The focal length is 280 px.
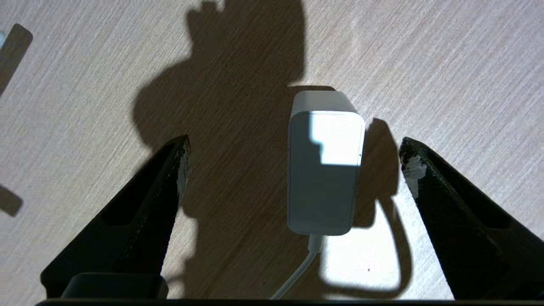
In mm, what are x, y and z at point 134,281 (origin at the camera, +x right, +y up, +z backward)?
(-29, -26, -56)

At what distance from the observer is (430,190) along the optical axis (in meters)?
0.098

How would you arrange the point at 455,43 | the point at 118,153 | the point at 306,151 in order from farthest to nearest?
1. the point at 118,153
2. the point at 455,43
3. the point at 306,151

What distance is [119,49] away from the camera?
0.169 meters

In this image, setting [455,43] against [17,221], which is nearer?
[455,43]

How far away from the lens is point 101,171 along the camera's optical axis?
171mm

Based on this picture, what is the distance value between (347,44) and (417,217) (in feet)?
0.342

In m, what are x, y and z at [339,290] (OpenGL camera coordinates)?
(0.038, -0.077, -0.158)

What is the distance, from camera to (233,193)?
163 mm

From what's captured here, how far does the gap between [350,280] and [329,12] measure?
15.3 centimetres

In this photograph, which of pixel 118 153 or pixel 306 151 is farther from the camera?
pixel 118 153

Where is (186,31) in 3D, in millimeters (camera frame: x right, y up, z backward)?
(-52, 75, -164)

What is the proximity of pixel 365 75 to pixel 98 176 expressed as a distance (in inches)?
6.76

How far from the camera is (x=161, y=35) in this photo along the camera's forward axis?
16.6 centimetres

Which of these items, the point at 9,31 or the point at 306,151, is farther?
the point at 9,31

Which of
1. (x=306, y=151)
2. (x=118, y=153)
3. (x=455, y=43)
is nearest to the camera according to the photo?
(x=306, y=151)

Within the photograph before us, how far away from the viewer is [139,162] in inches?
6.62

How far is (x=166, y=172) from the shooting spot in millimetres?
94

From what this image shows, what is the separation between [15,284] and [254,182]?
0.171 m

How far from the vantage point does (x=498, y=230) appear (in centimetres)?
7.3

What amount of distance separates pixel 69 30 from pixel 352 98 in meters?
0.180

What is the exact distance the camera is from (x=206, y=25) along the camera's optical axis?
16.2cm

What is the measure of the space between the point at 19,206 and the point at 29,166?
0.089 ft
